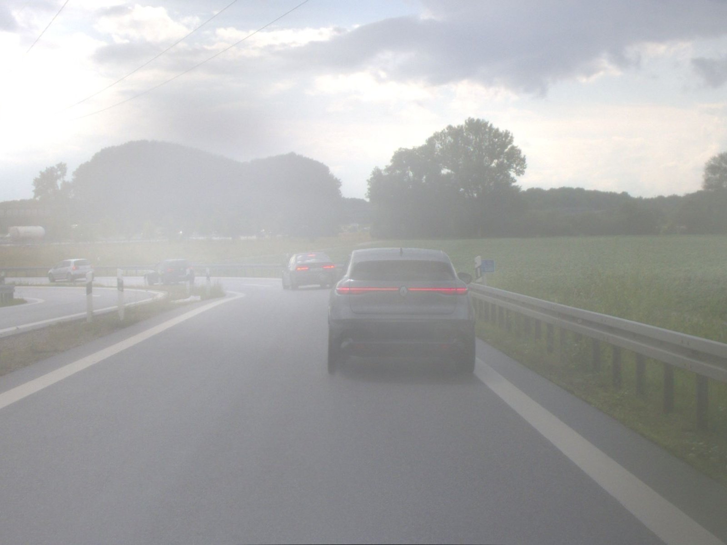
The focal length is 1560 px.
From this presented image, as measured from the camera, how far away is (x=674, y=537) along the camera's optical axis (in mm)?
8219

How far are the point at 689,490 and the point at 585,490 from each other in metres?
0.72

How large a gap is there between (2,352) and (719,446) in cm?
1342

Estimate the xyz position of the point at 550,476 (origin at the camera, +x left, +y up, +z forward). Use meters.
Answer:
(-1.23, -1.34, 10.26)

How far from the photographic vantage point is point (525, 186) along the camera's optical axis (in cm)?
3987

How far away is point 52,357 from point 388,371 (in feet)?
20.0

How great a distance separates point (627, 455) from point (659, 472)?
65cm

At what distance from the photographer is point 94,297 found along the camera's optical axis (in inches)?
1274

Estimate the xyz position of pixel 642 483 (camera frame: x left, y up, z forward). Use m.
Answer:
(-1.80, -1.35, 10.04)

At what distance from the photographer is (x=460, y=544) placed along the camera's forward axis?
795 cm

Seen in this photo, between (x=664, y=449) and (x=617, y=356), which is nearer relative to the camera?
(x=664, y=449)

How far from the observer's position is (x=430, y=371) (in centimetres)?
1731

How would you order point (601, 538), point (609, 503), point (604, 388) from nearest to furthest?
point (601, 538) → point (609, 503) → point (604, 388)

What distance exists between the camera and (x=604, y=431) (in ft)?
42.0

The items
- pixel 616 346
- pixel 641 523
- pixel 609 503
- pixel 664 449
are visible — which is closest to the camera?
pixel 641 523

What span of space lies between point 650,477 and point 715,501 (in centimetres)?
121

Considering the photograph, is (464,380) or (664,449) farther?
(464,380)

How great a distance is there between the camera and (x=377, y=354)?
17302 millimetres

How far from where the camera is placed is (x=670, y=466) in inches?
434

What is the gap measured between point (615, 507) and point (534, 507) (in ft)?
1.56

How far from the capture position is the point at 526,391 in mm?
16741

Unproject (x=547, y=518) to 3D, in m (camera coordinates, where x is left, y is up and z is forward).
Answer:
(-1.04, -1.38, 8.80)

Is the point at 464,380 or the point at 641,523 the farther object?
the point at 464,380
